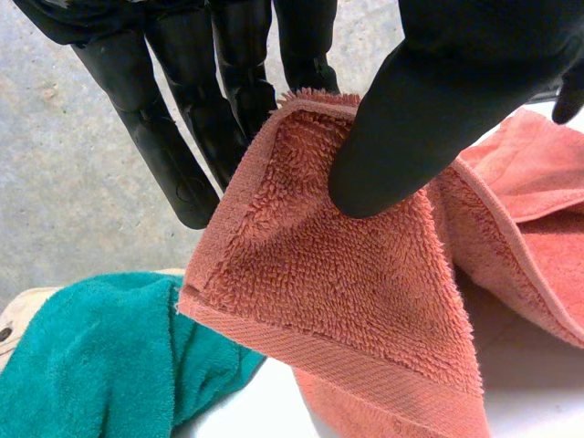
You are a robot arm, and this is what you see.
- Where along the depth axis is the spot at column 503, row 407, counting from the camera in millimeters? Leave out the unit.
= 239
- Please verify whether the lens is less than 180mm from the spot at column 216, row 386. Return a boolean.
= false
- Between the spot at column 559, row 350 and the spot at column 48, row 272, what's closest to the camera?
= spot at column 559, row 350
- What's the camera's distance to the spot at column 38, row 359 in millimeters? Leave out the unit.
= 318
